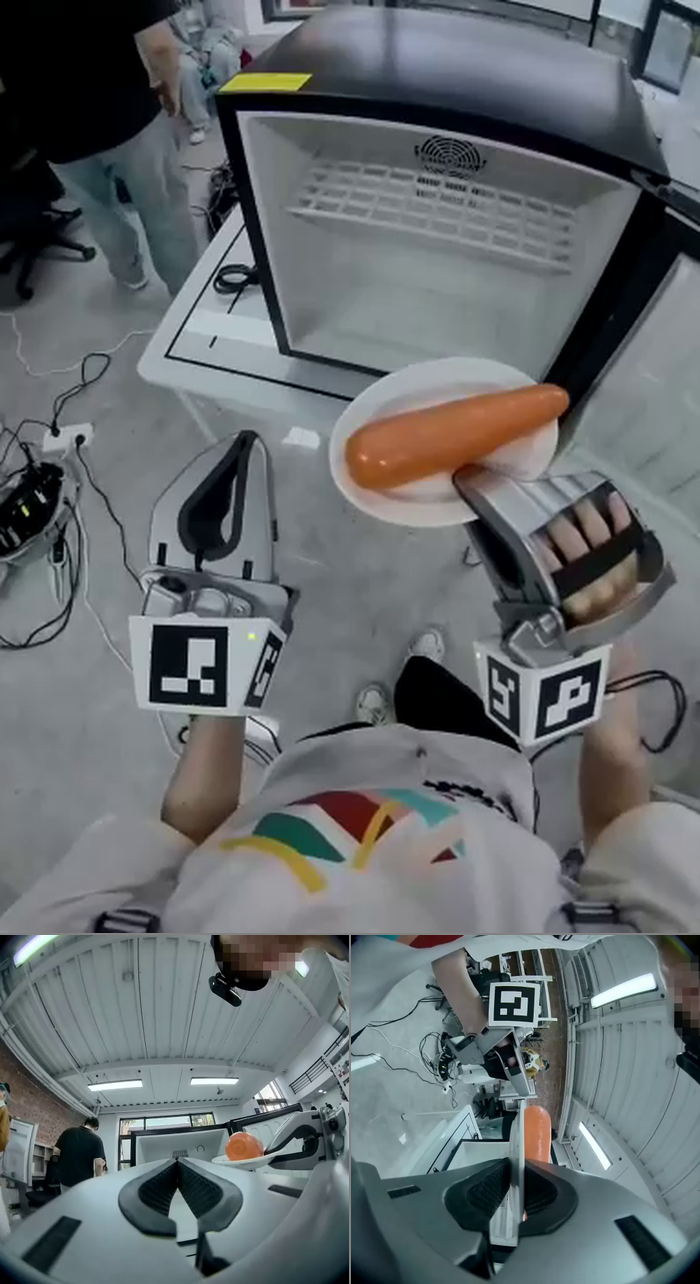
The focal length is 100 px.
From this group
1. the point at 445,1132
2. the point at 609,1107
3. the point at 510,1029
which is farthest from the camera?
the point at 609,1107

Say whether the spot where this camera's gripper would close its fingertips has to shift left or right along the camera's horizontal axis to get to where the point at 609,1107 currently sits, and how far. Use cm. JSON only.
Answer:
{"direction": "right", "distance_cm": 169.3}

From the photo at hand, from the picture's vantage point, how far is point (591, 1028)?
1.825 meters

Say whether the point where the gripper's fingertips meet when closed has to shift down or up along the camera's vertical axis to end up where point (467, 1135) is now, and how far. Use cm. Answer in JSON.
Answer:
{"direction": "down", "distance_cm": 11.6}

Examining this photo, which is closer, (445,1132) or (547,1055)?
(445,1132)

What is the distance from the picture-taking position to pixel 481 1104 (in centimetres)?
263.8

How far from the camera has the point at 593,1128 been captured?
90.00 inches

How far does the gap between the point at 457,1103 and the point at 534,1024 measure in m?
1.930

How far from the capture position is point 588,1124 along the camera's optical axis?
2506 mm

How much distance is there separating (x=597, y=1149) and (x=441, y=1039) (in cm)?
315.8

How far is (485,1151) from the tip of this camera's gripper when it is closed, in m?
0.405

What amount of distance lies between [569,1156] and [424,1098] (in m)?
3.936

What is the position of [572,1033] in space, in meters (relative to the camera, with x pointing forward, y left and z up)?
(2.071, -1.180, 1.809)

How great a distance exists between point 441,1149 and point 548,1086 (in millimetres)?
2964

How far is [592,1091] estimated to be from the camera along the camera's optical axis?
2.076 meters

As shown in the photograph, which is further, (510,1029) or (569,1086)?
(569,1086)

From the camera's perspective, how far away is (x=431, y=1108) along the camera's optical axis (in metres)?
1.016

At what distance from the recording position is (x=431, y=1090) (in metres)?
1.019

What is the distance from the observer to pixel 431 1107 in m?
1.003

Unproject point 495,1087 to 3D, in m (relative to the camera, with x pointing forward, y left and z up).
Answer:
(2.785, 0.829, 0.609)

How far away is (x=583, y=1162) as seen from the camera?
268.1 centimetres

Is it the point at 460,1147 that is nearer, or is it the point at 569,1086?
the point at 460,1147

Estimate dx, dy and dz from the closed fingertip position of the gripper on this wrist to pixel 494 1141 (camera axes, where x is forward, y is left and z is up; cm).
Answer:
(34.4, 12.2, -9.5)

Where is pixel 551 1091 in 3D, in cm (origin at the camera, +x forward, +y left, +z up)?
(308.4, -79.8, 52.3)

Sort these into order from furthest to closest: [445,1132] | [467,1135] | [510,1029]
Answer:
[467,1135], [445,1132], [510,1029]

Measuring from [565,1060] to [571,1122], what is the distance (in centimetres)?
201.4

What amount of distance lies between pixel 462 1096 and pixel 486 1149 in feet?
5.724
